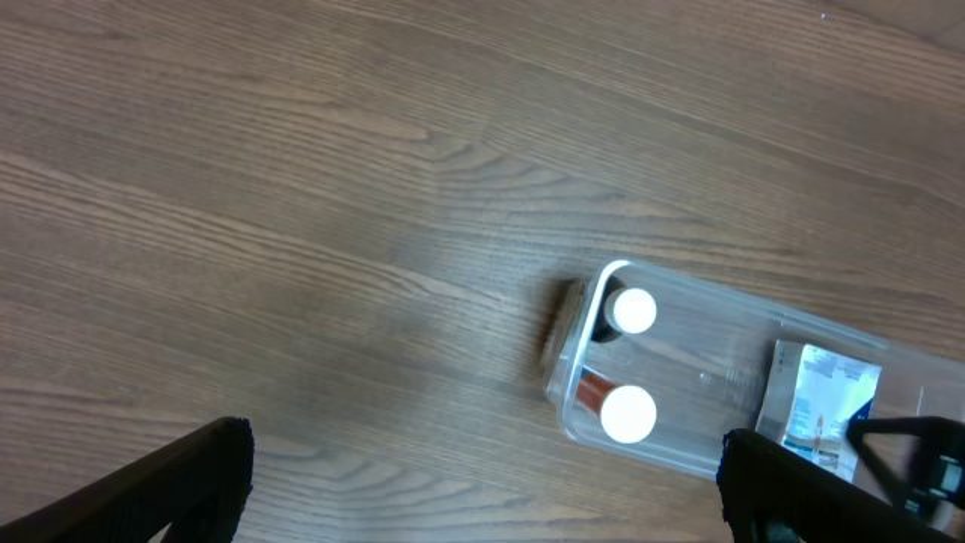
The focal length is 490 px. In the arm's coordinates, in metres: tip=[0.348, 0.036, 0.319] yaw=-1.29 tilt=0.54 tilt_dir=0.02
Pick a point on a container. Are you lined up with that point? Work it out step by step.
Container: pixel (695, 359)
Going straight down, the gripper lands at: (424, 336)
Gap right in the picture ≈ 0.247 m
Gap up in the picture ≈ -0.021 m
Picture right, in the arm's axes = (cos(yaw), sin(yaw)) = (cos(-1.29), sin(-1.29)) = (0.277, -0.961)
Picture up, in the arm's axes = (-sin(yaw), cos(yaw)) = (0.961, 0.277)
Move = gap right × picture right + gap up × picture up = 0.247 × (0.277, -0.961) + (-0.021) × (0.961, 0.277) = (0.048, -0.243) m
Target = tip + move = (0.348, 0.036) + (0.048, -0.243) = (0.396, -0.207) m
Distance to move = √(0.048² + (-0.243)²) = 0.248 m
Lined up (within 0.02 m)? 0.248 ≥ 0.02, so no
